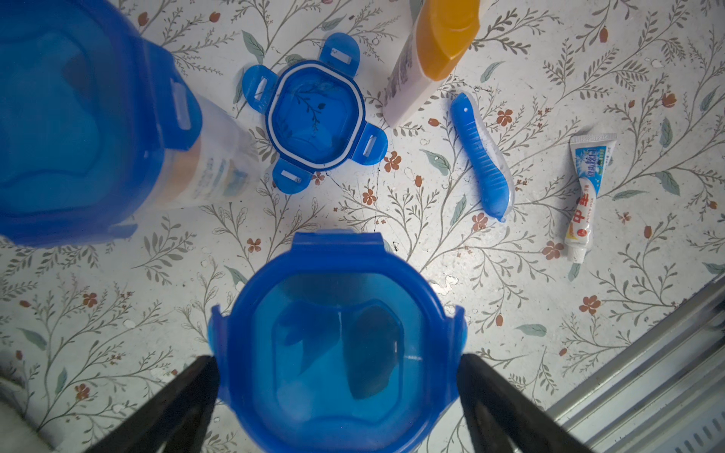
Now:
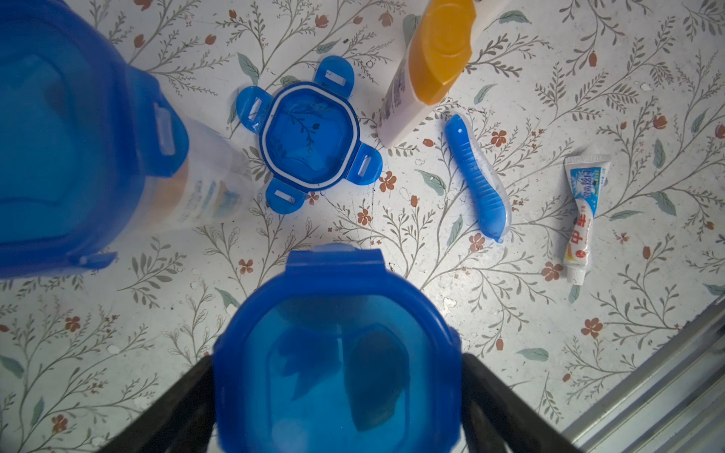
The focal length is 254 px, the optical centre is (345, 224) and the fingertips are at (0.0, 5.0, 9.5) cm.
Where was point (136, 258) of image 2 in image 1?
[147, 237]
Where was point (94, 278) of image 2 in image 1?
[109, 256]
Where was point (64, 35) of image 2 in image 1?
[83, 10]
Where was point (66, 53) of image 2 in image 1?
[86, 28]
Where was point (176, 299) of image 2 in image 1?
[188, 276]
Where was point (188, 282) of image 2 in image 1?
[199, 260]
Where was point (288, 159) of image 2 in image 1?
[294, 139]
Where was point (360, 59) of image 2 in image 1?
[365, 36]
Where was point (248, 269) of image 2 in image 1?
[256, 248]
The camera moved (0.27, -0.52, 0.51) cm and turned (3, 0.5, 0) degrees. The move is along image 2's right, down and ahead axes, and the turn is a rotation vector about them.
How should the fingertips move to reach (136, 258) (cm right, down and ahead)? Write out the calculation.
In image 1: (147, 237)
Lens distortion: small
Without the rotation = (147, 237) rotated by (-3, -0.5, 0) degrees = (143, 251)
Parallax in x = 143 − 136 = 7 px, too small to triangulate
Depth by eye ≈ 22.7 cm
Right of the camera ≈ -18.6 cm
Down from the camera ≈ 2.9 cm
From the fingertips = (right, down, depth) − fingertips = (-18.6, 2.9, 22.7) − (0.0, 5.0, 9.5) = (-18.6, -2.1, 13.2) cm
Between the fingers? no
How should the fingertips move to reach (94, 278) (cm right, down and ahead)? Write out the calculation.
In image 1: (109, 256)
Lens distortion: small
Without the rotation = (109, 256) rotated by (-3, -0.5, 0) degrees = (103, 270)
Parallax in x = 103 − 94 = 9 px, too small to triangulate
Depth by eye ≈ 22.8 cm
Right of the camera ≈ -22.5 cm
Down from the camera ≈ 4.5 cm
From the fingertips = (right, down, depth) − fingertips = (-22.5, 4.5, 22.8) − (0.0, 5.0, 9.5) = (-22.5, -0.5, 13.3) cm
Between the fingers? no
